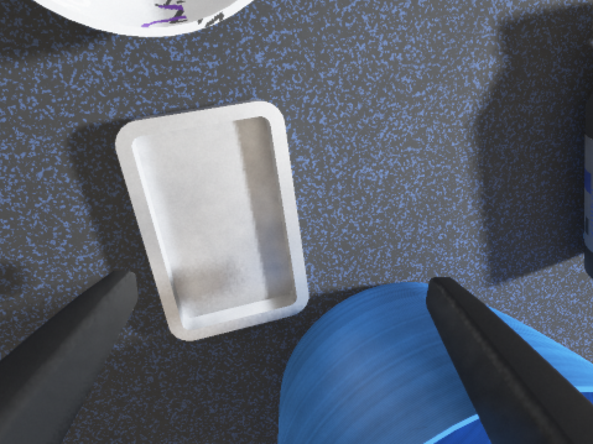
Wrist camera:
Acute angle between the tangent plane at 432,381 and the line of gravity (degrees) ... 3°
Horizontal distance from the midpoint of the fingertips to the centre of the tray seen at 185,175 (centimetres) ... 1.9cm
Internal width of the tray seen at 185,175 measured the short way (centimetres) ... 4.6cm
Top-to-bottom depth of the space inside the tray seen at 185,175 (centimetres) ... 0.9cm
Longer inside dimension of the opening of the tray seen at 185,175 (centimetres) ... 7.6cm
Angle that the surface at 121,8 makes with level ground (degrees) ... 55°
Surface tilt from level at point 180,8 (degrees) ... 54°
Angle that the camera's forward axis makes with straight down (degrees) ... 24°
